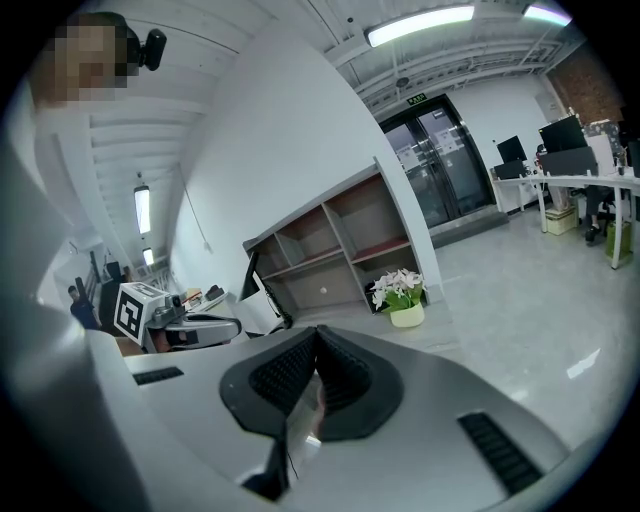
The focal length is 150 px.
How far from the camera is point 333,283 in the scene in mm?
873

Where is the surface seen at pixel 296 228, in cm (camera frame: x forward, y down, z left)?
(85.9, -14.3, 13.6)

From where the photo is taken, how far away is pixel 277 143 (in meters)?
0.753

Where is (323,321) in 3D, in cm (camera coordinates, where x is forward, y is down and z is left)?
(79.4, 37.9, -1.9)

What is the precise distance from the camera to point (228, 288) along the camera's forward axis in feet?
5.260

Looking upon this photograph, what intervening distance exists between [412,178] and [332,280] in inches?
119.21

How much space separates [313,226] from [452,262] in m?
2.250

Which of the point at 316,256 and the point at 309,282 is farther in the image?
the point at 309,282

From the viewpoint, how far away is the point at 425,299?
1.838 ft

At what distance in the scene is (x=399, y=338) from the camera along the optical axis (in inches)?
17.88

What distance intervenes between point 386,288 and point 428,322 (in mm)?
202

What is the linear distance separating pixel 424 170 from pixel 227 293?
13.031ft

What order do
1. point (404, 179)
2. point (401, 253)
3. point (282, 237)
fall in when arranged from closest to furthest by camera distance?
point (404, 179) < point (401, 253) < point (282, 237)

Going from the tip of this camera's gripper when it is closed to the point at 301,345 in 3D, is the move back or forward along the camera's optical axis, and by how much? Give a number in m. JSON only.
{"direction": "back", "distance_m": 0.018}

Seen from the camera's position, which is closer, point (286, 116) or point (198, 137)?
point (286, 116)

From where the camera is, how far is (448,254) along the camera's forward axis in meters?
2.054

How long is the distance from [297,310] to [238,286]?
2.640 feet

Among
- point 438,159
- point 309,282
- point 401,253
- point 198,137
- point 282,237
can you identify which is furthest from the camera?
point 438,159

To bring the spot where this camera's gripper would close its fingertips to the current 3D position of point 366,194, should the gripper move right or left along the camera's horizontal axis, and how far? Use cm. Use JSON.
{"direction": "right", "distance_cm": 21.2}

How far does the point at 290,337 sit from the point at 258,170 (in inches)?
41.62

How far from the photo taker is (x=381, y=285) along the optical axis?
21.41 inches

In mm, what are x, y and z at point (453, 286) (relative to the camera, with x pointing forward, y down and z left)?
(1405, 389, -1559)

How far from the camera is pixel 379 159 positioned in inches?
22.20

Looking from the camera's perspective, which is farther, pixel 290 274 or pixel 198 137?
pixel 198 137

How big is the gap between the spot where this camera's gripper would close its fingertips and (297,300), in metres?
1.016

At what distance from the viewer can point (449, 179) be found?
2.264 metres

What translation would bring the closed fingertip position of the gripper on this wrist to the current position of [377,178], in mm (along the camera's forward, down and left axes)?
(439, -352, -236)
